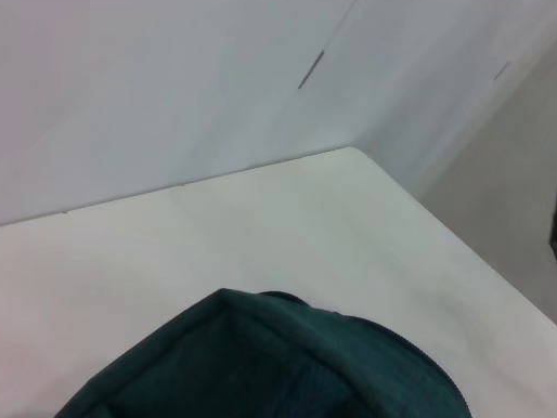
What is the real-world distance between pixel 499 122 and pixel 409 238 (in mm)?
849

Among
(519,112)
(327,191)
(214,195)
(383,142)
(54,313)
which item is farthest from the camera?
(519,112)

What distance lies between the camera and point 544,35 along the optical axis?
1241 millimetres

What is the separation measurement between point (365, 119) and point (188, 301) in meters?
0.431

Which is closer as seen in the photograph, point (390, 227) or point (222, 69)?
point (222, 69)

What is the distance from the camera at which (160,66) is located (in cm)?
42.6

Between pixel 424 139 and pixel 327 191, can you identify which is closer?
pixel 327 191

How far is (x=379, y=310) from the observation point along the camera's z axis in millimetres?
627

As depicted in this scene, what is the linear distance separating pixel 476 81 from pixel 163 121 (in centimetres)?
78.5

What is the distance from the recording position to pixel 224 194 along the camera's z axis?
0.626 metres

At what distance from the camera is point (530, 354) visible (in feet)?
2.405

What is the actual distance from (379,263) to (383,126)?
28.8cm

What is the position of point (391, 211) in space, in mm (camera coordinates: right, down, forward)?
(140, 3, 814)

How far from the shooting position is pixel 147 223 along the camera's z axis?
0.531m

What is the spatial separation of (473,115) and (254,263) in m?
0.896

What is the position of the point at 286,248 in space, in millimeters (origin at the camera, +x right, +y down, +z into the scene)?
(8, 37, 618)

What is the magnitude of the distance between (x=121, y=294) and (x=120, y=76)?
150 mm

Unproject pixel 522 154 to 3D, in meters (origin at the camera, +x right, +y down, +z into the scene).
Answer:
(0.561, -0.126, 1.513)

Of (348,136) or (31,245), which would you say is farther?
(348,136)

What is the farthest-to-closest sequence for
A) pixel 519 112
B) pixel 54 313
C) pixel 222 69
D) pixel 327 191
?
pixel 519 112 → pixel 327 191 → pixel 222 69 → pixel 54 313

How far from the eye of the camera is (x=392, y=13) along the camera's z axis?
631mm

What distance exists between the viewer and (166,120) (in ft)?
1.594

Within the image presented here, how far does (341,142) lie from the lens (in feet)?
2.774
